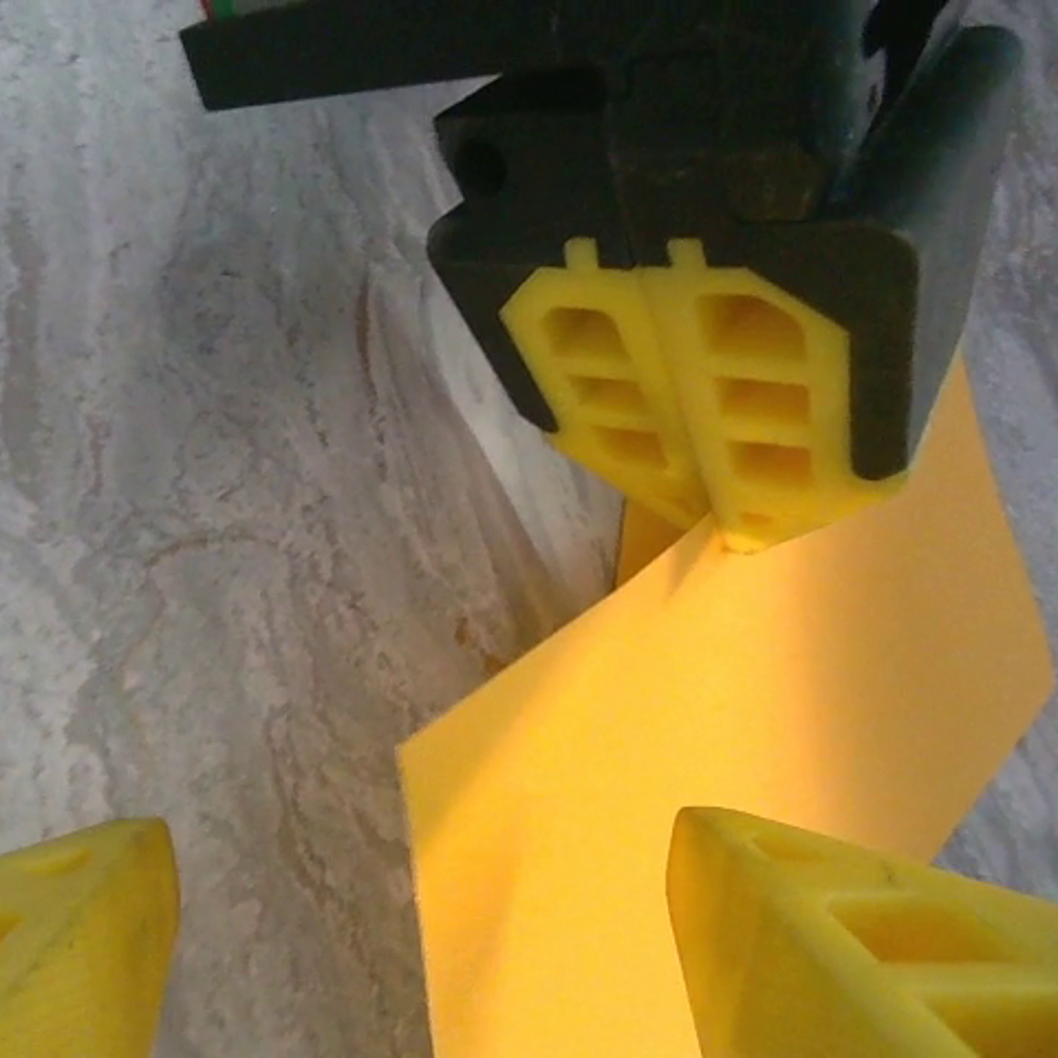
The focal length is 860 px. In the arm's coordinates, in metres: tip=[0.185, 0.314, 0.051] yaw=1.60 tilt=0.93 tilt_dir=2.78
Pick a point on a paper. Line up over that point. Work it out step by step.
Paper: at (743, 728)
Spot straight below the gripper: (424, 855)
Offset right in the picture ≈ 0.061 m
Offset up in the picture ≈ 0.018 m
Picture right, in the arm's axes = (cos(yaw), sin(yaw)) = (cos(1.60), sin(1.60)) = (-0.029, 1.000)
Picture up, in the arm's axes = (-sin(yaw), cos(yaw)) = (-1.000, -0.029)
Move = offset right × picture right + offset up × picture up = 0.061 × (-0.029, 1.000) + 0.018 × (-1.000, -0.029) = (-0.020, 0.060) m
Goal = tip + move = (0.185, 0.314) + (-0.020, 0.060) = (0.165, 0.374) m
Length of the move = √((-0.020)² + 0.060²) = 0.063 m
Already lined up (within 0.02 m)? 0.063 ≥ 0.02, so no
